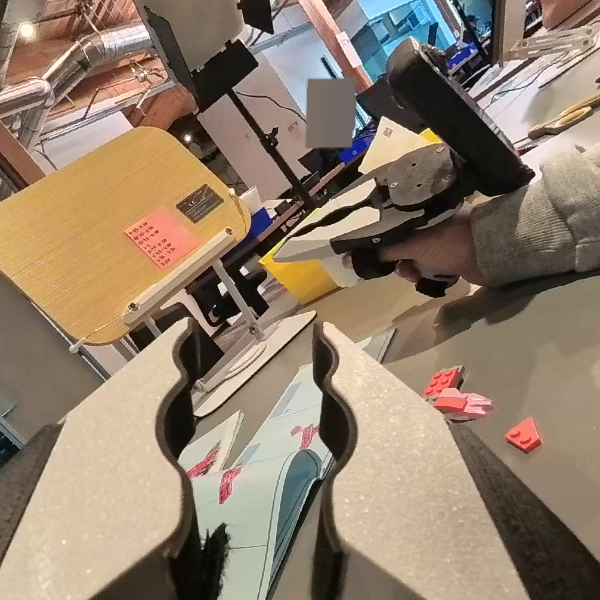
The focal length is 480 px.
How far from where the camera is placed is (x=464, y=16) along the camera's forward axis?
17.708ft

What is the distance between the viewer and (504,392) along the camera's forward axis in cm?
27.4

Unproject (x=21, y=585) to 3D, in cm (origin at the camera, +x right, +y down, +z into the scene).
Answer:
(-3.8, 3.9, 5.7)

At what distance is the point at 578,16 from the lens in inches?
73.06

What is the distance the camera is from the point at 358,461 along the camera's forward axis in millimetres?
83

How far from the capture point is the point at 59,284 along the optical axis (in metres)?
0.597

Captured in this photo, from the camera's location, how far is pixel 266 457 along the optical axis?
382 millimetres

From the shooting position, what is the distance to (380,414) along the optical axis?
0.095 metres

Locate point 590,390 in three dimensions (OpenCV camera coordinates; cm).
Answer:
(13.6, 4.6, 23.5)

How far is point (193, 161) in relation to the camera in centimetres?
78.1

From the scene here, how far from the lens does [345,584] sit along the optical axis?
6.7 cm

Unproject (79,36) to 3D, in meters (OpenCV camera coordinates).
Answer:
(-2.101, -2.384, 4.795)
